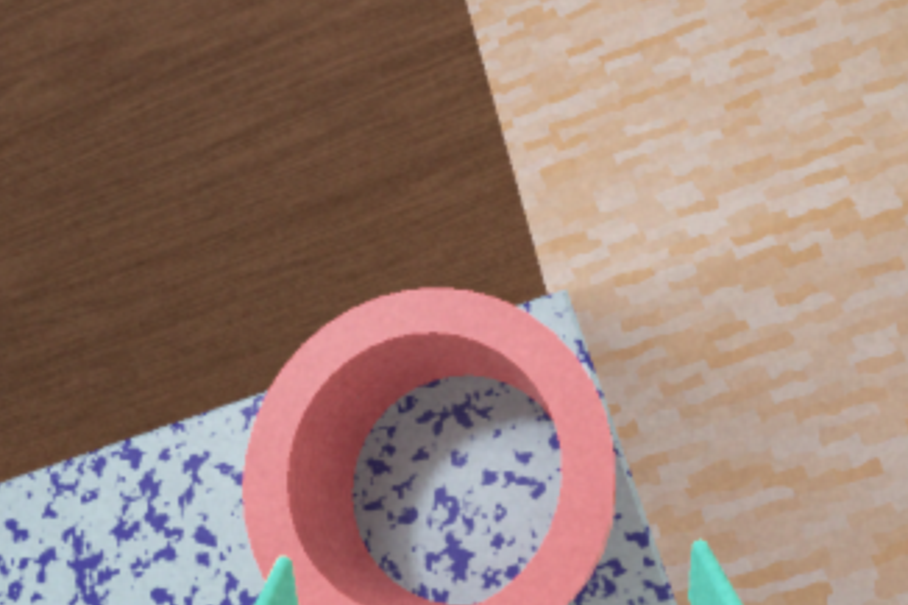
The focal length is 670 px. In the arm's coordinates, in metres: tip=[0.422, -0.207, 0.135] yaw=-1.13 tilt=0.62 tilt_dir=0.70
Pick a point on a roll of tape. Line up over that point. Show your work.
Roll of tape: at (332, 436)
Spot straight below the gripper: (525, 573)
Error right in the picture ≈ -0.062 m
Error up in the picture ≈ 0.042 m
Picture right, in the arm's axes = (cos(yaw), sin(yaw)) = (cos(-1.13), sin(-1.13)) = (0.427, -0.904)
Picture up, in the arm's axes = (-sin(yaw), cos(yaw)) = (0.904, 0.427)
Move = error right × picture right + error up × picture up = -0.062 × (0.427, -0.904) + 0.042 × (0.904, 0.427) = (0.011, 0.074) m
Target = tip + move = (0.422, -0.207) + (0.011, 0.074) = (0.433, -0.133) m
Distance to move = √(0.011² + 0.074²) = 0.075 m
Lined up to begin with (within 0.02 m)? 0.075 ≥ 0.02, so no
